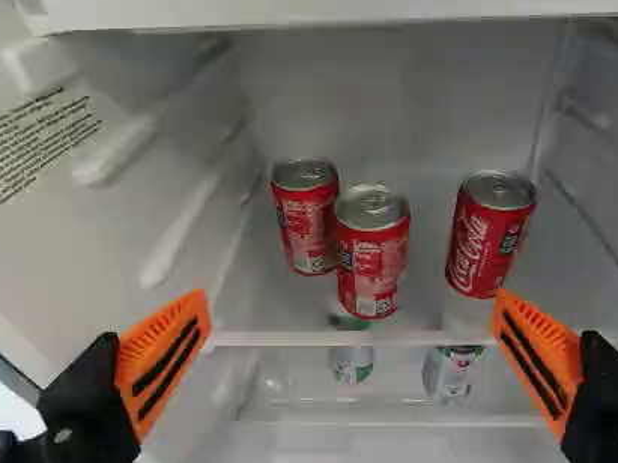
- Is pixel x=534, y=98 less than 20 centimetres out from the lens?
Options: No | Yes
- No
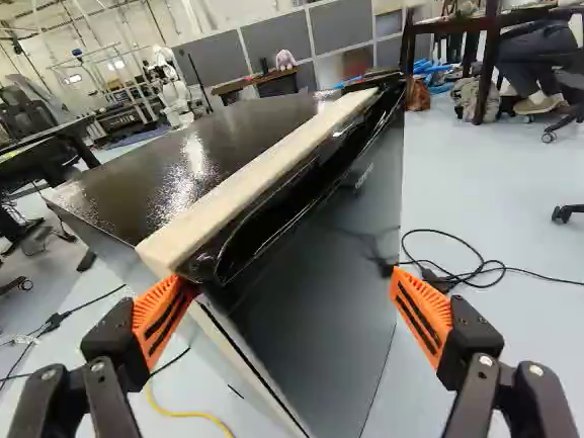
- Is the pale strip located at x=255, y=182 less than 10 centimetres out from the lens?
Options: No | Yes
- No
